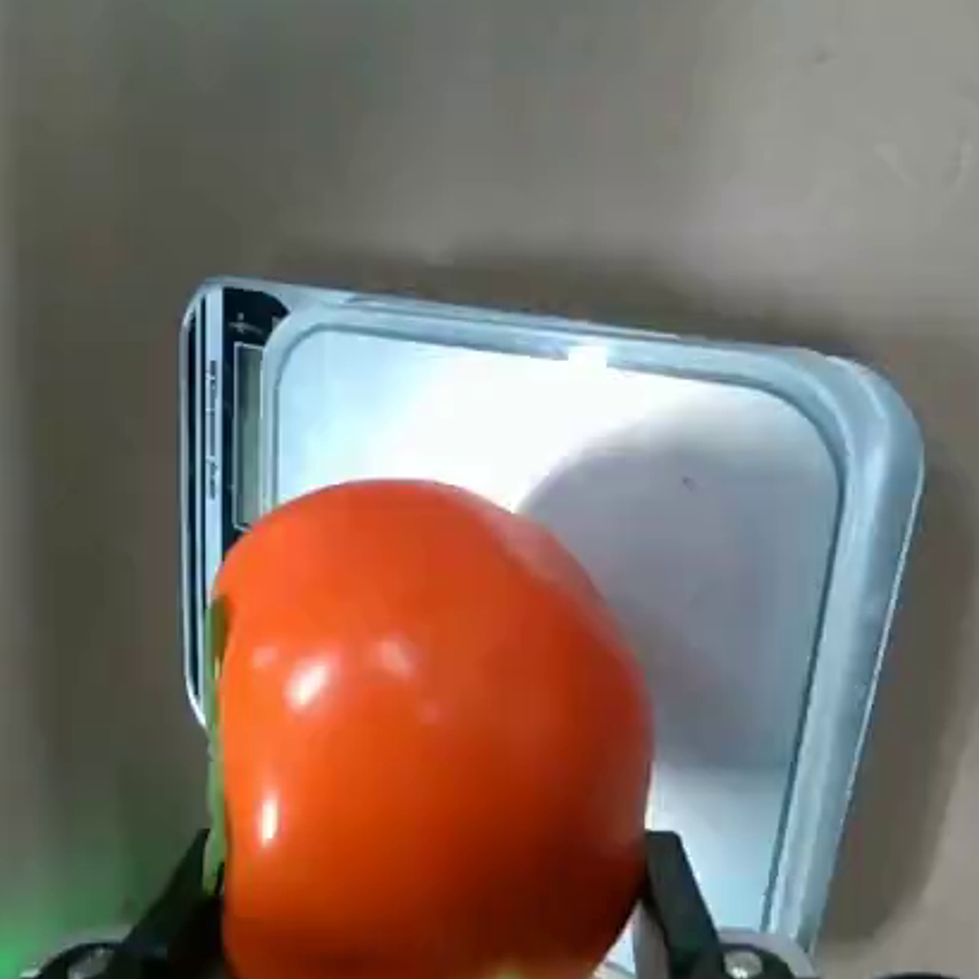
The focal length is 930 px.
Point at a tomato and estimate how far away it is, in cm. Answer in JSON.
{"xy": [435, 717], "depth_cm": 11.8}
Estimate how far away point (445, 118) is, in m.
0.23
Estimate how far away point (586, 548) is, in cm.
18.9
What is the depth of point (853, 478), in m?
0.16
